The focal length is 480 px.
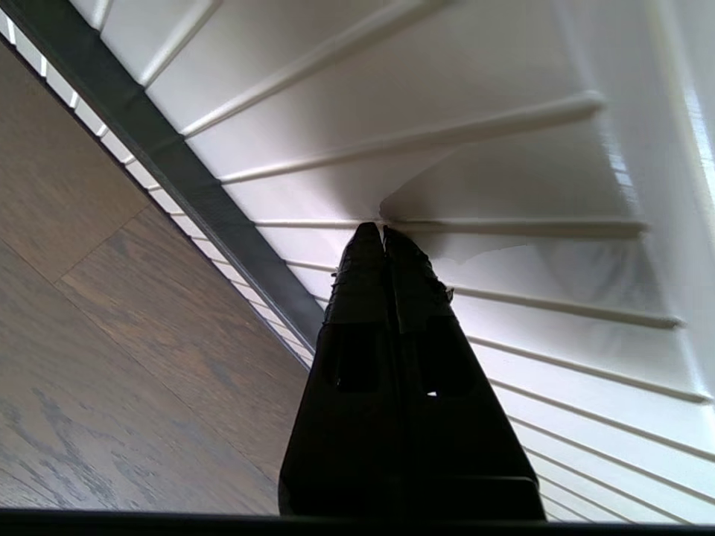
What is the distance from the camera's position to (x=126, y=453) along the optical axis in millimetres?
432

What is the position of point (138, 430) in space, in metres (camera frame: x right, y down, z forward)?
(-0.205, 0.152, 0.436)

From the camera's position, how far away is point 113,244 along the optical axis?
1.345 feet

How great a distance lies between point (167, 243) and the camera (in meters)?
0.435

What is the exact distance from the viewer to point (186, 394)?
458 millimetres

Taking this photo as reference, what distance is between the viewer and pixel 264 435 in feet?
1.670

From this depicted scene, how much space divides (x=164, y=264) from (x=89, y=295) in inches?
2.69

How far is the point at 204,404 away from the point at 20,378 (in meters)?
0.161

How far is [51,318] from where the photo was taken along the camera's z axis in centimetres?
38.8

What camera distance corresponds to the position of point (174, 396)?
0.452 metres

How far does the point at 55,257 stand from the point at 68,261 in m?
0.011

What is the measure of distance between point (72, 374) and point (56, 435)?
0.054m

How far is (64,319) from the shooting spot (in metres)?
0.394

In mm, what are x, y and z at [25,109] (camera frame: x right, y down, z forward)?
(-263, -125, 365)

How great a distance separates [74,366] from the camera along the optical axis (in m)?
0.401

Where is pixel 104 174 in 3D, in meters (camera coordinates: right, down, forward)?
(-0.218, -0.080, 0.401)

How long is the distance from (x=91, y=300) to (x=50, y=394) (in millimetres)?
86

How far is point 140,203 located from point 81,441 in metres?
0.217
